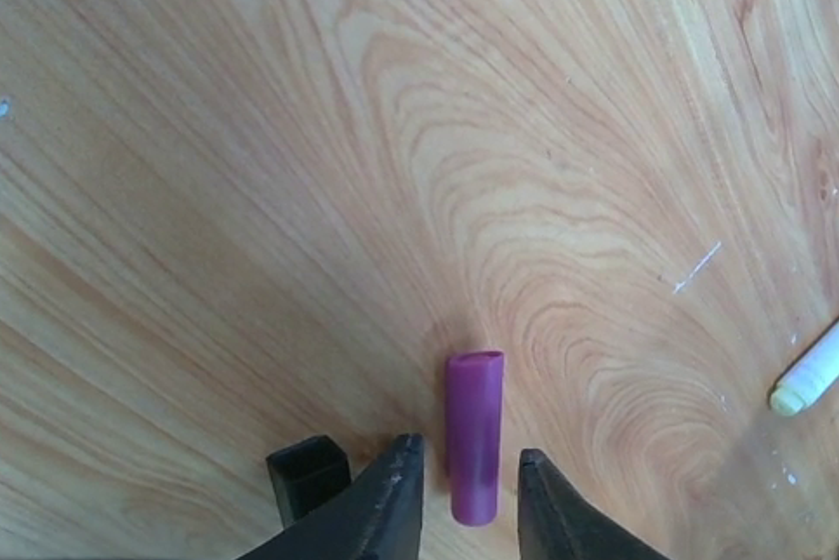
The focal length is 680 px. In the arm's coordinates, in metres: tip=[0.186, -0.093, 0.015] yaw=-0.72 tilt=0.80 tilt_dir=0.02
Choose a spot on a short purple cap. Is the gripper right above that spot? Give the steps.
Short purple cap: pixel (473, 374)
Going straight down, the gripper lands at: (459, 455)
Gap right in the image ~ 0.001 m
Gap up in the image ~ 0.020 m
Image right, in the arm's axes = (cos(yaw), sin(yaw)) = (cos(-0.72), sin(-0.72)) = (0.752, -0.659)
Image up, in the arm's axes = (-sin(yaw), cos(yaw)) = (0.659, 0.752)
Move = gap right * image right + gap up * image up = 0.001 * (0.752, -0.659) + 0.020 * (0.659, 0.752) = (0.014, 0.014) m
Goal = tip + move = (0.186, -0.093) + (0.014, 0.014) = (0.200, -0.079) m
Length of the move = sqrt(0.014**2 + 0.014**2) = 0.01980 m
Lined up (within 0.02 m)? 0.01980 < 0.02, so yes
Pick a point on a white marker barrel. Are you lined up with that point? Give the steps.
White marker barrel: pixel (820, 366)
Going straight down, the gripper lands at: (459, 455)
Gap right in the image ~ 0.156 m
Gap up in the image ~ -0.010 m (measured in the arm's xy plane; from this camera angle, the point appears above the landing spot)
Image right, in the arm's axes = (cos(yaw), sin(yaw)) = (cos(-0.72), sin(-0.72)) = (0.752, -0.659)
Image up, in the arm's axes = (-sin(yaw), cos(yaw)) = (0.659, 0.752)
Move = gap right * image right + gap up * image up = 0.156 * (0.752, -0.659) + (-0.010) * (0.659, 0.752) = (0.111, -0.110) m
Goal = tip + move = (0.186, -0.093) + (0.111, -0.110) = (0.297, -0.203) m
Length of the move = sqrt(0.111**2 + (-0.110)**2) = 0.156 m
Lined up (within 0.02 m)? 0.156 >= 0.02, so no
